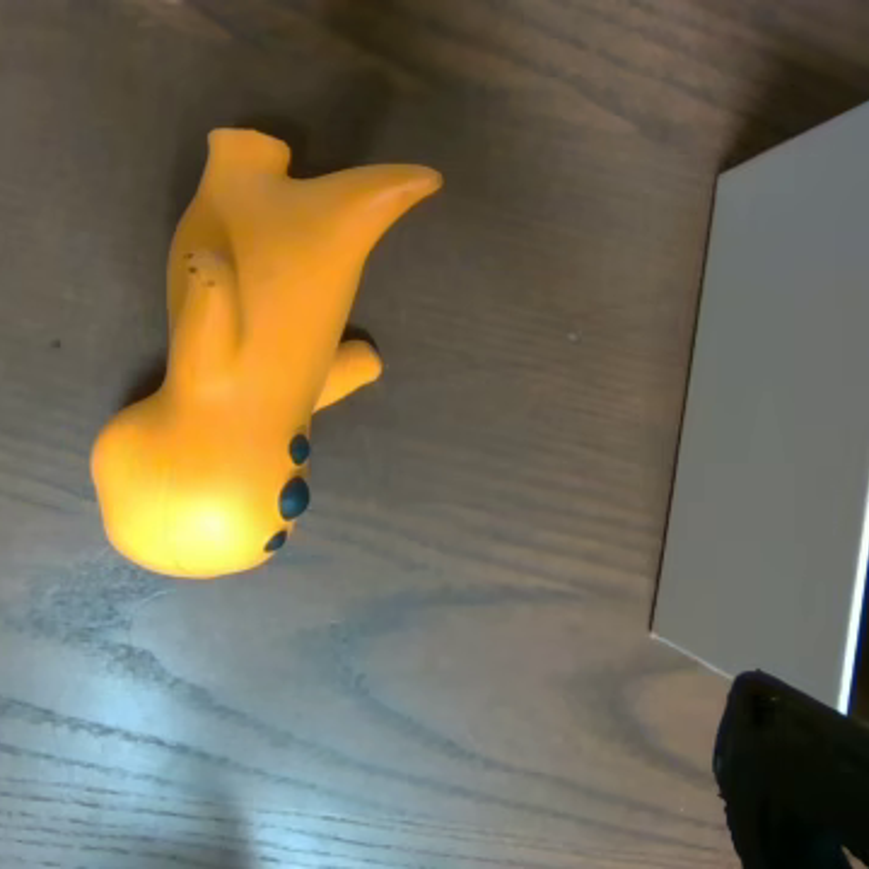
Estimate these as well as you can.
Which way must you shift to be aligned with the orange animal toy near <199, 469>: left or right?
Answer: Left
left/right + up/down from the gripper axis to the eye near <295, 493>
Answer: 1.2 centimeters left, 4.7 centimeters down
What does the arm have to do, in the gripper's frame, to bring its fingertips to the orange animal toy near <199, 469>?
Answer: 3.9 centimeters left, 3.7 centimeters down, 12.9 centimeters forward
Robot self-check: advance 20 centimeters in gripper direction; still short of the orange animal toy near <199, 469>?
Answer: No
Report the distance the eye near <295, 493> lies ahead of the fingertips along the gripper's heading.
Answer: 13.4 centimeters
